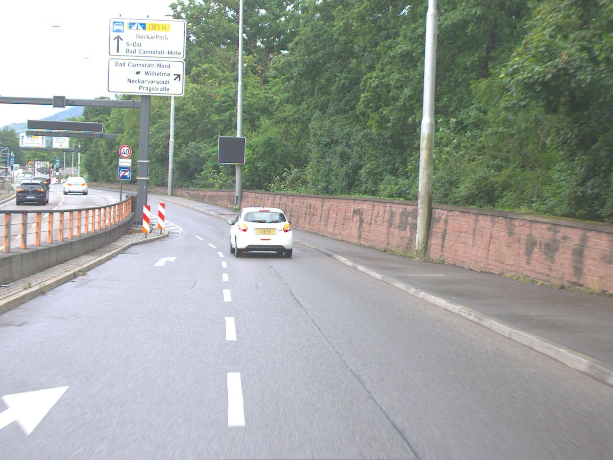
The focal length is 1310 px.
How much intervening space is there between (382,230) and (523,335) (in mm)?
28865

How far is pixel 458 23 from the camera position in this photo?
143 feet

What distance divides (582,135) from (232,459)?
1842 cm

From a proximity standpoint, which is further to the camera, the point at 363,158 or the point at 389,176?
the point at 363,158

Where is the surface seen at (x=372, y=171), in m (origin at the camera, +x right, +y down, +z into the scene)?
(2.56, -2.23, 50.76)

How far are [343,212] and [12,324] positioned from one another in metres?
34.8

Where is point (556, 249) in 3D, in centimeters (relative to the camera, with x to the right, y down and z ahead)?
(471, 36, 2475)

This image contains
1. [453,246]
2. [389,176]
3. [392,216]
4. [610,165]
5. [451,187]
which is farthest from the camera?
[389,176]

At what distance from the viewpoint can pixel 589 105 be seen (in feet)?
89.5

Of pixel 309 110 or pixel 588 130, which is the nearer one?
pixel 588 130

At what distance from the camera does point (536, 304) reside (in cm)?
1928

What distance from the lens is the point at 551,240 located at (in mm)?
25165

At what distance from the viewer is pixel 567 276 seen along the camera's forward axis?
2365 cm

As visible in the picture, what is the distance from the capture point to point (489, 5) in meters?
42.0

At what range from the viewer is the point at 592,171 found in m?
24.7

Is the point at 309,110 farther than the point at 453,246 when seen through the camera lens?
Yes

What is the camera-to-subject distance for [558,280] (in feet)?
79.6

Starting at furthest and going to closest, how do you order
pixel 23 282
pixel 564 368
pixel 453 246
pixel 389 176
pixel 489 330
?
pixel 389 176, pixel 453 246, pixel 23 282, pixel 489 330, pixel 564 368

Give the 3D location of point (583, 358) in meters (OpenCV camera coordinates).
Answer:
(2.65, 1.22, 12.59)

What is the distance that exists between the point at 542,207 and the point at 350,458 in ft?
73.9

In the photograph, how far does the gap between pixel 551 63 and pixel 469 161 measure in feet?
48.0

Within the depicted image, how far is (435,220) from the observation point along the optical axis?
35836 millimetres

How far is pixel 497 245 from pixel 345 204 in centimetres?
2182
